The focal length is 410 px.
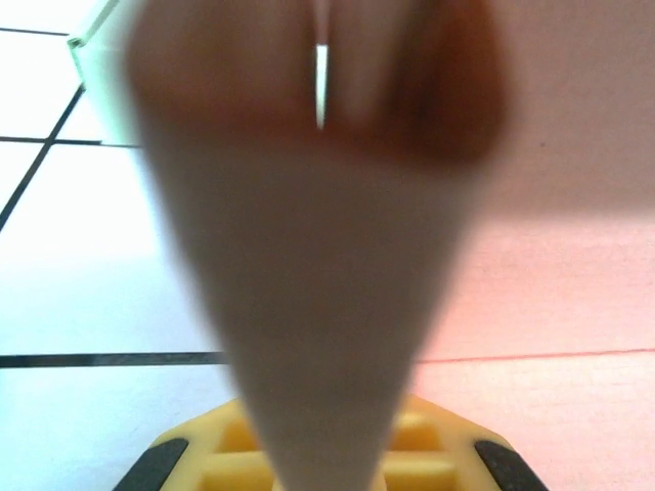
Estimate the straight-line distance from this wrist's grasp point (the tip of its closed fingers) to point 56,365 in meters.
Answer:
0.079

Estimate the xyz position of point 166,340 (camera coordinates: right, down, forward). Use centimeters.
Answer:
(-4.8, 2.8, 12.1)

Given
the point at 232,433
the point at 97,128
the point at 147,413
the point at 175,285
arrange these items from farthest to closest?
the point at 97,128 > the point at 175,285 > the point at 147,413 > the point at 232,433

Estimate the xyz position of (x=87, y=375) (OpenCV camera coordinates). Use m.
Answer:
(-0.066, 0.036, 0.111)

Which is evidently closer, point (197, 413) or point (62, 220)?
point (197, 413)

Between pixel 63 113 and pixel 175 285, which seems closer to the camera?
pixel 175 285

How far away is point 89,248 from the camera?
0.455ft

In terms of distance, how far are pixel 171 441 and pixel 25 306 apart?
9.1cm

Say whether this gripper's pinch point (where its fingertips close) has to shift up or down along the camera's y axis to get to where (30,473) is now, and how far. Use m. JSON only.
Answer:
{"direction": "down", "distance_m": 0.019}

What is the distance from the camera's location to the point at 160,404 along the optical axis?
10.8 centimetres

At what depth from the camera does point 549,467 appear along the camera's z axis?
103 mm

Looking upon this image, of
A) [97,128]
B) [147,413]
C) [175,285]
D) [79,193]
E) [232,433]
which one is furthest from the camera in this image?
[97,128]

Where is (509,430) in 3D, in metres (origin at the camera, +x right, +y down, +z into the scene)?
(0.048, 0.048, 0.105)

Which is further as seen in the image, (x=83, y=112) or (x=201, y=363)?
(x=83, y=112)

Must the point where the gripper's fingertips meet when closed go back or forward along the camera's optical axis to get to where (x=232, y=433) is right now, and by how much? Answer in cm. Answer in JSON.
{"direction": "back", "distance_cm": 2.6}

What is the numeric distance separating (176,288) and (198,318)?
14mm

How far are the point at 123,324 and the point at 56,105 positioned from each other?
130 millimetres

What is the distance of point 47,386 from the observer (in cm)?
10.8

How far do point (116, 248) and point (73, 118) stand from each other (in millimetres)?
86

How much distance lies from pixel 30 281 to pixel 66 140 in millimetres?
76

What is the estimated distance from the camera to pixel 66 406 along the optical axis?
0.346ft

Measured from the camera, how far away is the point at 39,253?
0.135 meters

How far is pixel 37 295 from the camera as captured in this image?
0.411ft

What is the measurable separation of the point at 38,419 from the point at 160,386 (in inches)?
1.17

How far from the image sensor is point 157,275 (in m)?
0.135

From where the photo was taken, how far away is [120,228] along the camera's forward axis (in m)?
0.146

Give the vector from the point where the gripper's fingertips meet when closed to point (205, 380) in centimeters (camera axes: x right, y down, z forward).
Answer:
(-3.6, 0.3, 2.1)
